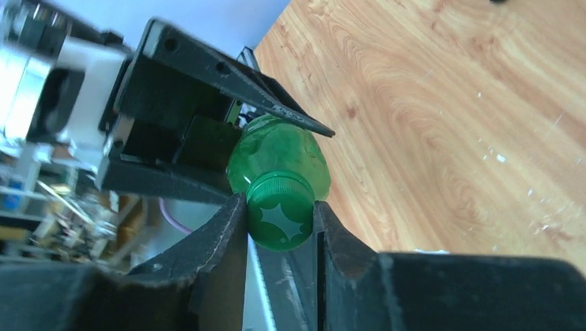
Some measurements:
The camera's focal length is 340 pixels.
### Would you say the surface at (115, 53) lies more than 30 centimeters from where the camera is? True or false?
false

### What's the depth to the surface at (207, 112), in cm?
24.3 centimeters

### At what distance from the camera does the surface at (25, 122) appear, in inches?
6.2 inches

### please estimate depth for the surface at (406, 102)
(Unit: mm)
393 millimeters

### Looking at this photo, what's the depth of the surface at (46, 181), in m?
3.564 meters

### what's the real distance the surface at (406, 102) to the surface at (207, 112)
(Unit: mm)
247 millimeters

